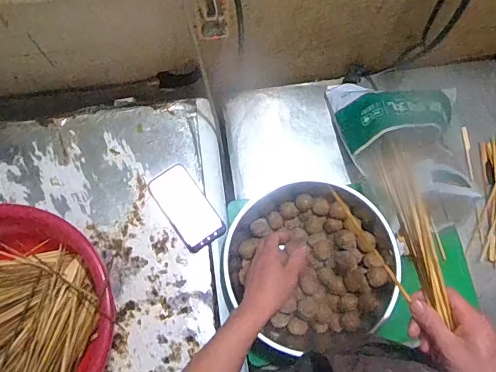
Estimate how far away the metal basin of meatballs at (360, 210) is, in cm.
75.7
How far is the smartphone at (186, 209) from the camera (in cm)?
78.6
